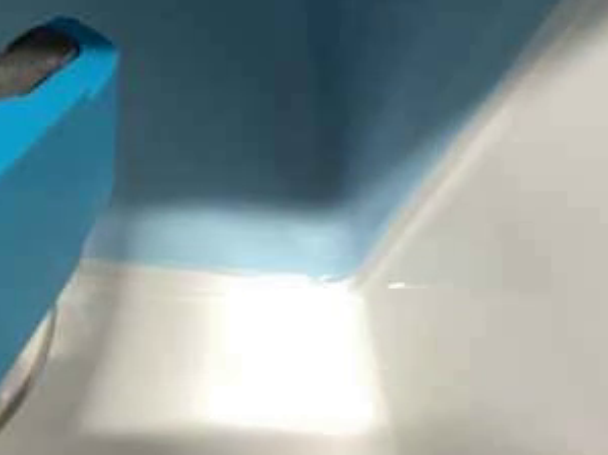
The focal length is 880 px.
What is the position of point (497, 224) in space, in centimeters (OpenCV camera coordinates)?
(4.0, -0.1, 19.4)

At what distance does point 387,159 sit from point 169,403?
87 millimetres

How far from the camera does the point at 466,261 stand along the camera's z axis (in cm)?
20.4

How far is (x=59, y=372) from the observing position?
21.3cm

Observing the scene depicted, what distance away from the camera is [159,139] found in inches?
10.47

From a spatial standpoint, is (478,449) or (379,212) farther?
(379,212)

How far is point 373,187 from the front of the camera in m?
0.25

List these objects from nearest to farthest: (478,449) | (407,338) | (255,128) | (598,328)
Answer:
(598,328) → (478,449) → (407,338) → (255,128)

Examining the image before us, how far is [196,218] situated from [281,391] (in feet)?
0.18

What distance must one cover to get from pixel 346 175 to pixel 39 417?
0.373ft

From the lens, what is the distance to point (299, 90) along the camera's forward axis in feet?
0.97

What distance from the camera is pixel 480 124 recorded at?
0.20 metres

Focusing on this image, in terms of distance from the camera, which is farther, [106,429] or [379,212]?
[379,212]

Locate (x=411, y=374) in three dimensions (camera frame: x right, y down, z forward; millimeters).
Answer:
(25, 35, 220)

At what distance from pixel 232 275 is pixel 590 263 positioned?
10.7 cm

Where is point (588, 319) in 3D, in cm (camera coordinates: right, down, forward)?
(5.0, 1.6, 16.5)

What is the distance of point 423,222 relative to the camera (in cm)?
22.2

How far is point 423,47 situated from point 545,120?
0.06 meters

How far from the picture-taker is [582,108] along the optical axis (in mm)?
171

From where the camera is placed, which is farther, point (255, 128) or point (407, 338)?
point (255, 128)

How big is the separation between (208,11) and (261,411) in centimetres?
14.8

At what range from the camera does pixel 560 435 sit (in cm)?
16.9

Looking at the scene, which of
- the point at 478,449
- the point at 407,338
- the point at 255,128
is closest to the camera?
the point at 478,449
